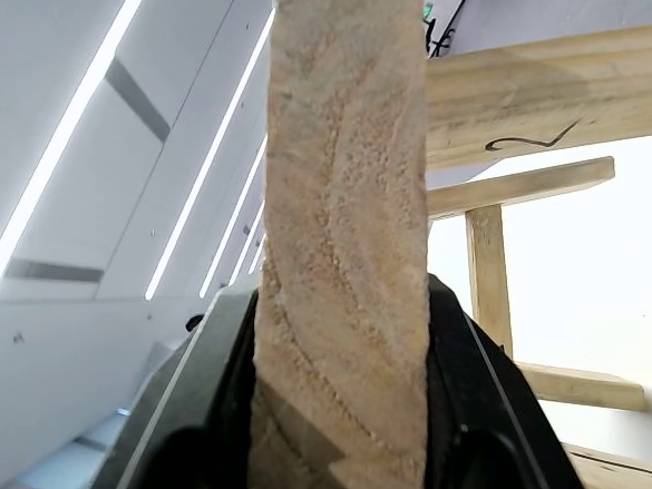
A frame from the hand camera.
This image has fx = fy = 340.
**How far does the camera sit from the point at x=272, y=106?
A) 6.7 cm
B) 4.8 cm**
A

**Which one is more in the foreground, the crossbar at x=518, y=189 or the point at x=405, y=93?
A) the point at x=405, y=93
B) the crossbar at x=518, y=189**
A

**I'd like the distance from the camera to the point at x=602, y=384.
A) 12.4 cm
B) 22.8 cm**
B

**Compute the depth of the point at x=409, y=115 in camera coordinates.
A) 1.7 cm
B) 2.7 cm
C) 4.3 cm
D) 6.7 cm**
D

**Please verify whether the lens is less than 10 cm from the point at x=379, y=208.
A) Yes
B) No**
A

**Determine the distance from the point at x=362, y=221 to the crossbar at x=518, y=189.
A) 60.9 cm
B) 15.0 cm
C) 30.3 cm**
B

